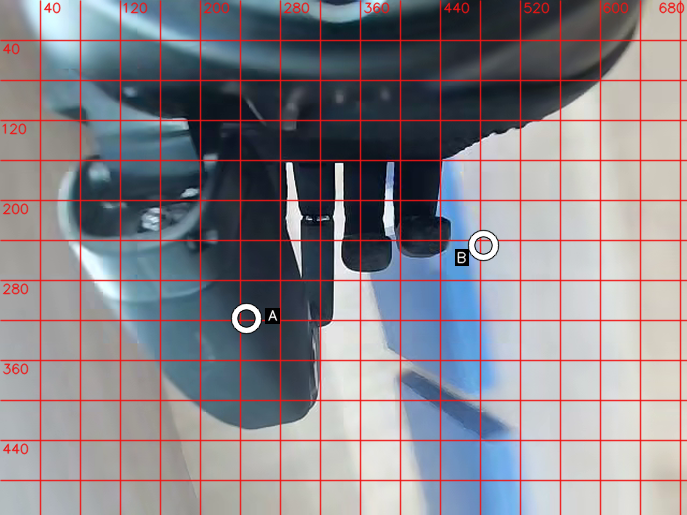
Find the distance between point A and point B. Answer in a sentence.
The distance separating point A and point B is roughly 26.7cm.
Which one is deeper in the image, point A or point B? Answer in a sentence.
Measured from the camera, the farther of point B and point A is point B.
